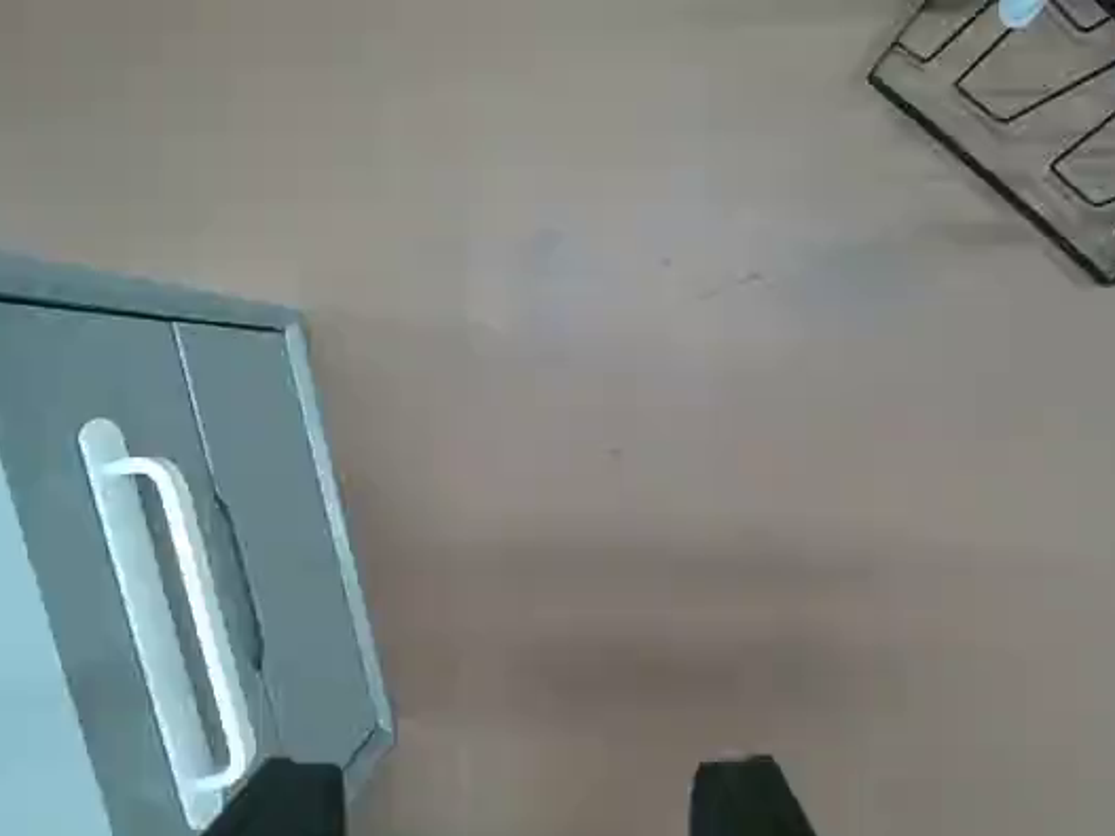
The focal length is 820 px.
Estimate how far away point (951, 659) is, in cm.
62.5
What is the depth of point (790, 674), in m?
0.64
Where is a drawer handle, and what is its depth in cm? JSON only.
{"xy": [111, 466], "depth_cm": 37.2}
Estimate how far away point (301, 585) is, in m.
0.56
